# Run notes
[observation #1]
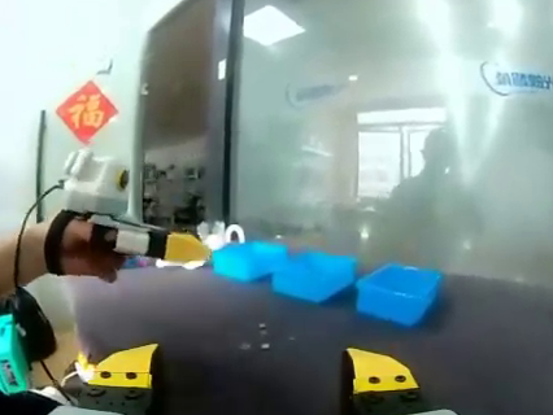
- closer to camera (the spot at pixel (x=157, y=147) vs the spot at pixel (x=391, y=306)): The spot at pixel (x=391, y=306)
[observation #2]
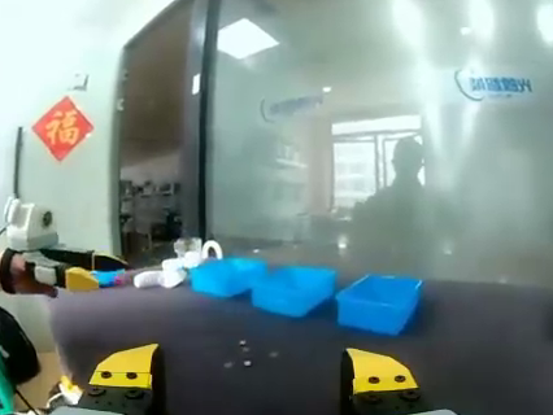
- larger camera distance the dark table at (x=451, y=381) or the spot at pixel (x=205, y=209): The spot at pixel (x=205, y=209)
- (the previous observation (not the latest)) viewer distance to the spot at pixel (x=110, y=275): 28 cm
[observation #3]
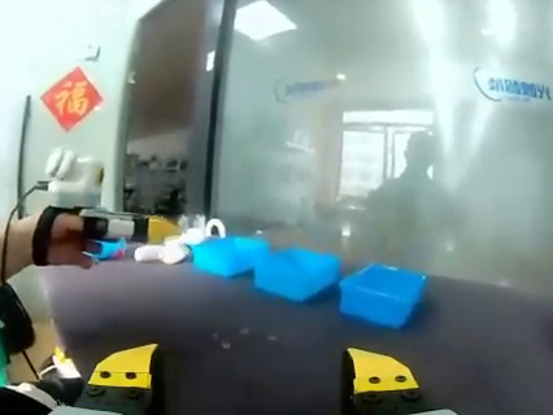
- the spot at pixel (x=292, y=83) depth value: 86 cm
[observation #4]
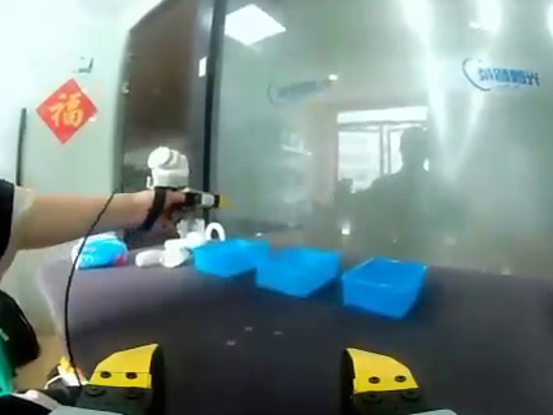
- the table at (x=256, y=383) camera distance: 23 cm
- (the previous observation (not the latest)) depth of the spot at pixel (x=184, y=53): 128 cm
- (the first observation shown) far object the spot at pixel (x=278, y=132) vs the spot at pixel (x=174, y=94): The spot at pixel (x=174, y=94)
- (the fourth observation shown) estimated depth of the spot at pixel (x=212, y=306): 41 cm
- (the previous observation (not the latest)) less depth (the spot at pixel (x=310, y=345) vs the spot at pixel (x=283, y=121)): The spot at pixel (x=310, y=345)
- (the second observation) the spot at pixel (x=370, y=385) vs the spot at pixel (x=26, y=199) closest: The spot at pixel (x=370, y=385)
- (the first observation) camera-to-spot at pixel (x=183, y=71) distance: 143 cm
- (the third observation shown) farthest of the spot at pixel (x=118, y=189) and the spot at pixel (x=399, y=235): The spot at pixel (x=118, y=189)
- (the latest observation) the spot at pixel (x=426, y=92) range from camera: 61 cm
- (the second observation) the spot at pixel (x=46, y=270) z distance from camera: 24 cm
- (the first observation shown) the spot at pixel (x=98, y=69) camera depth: 143 cm
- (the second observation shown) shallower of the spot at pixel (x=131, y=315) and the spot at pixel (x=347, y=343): The spot at pixel (x=347, y=343)
